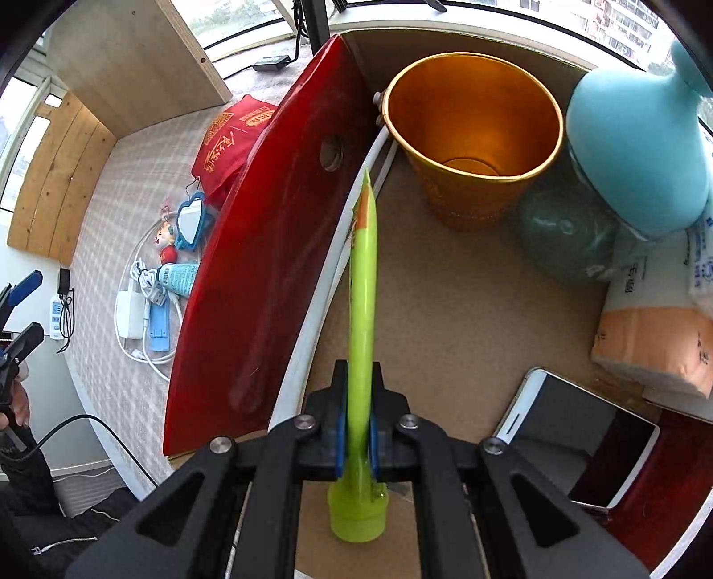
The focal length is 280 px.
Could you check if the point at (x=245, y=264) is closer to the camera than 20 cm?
yes
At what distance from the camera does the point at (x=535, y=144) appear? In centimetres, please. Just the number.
9.1
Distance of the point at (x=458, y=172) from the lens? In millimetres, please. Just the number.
76
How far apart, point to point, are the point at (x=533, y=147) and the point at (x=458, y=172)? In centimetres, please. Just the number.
6.3
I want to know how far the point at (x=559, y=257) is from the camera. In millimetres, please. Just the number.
110
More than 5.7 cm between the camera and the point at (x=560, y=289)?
yes
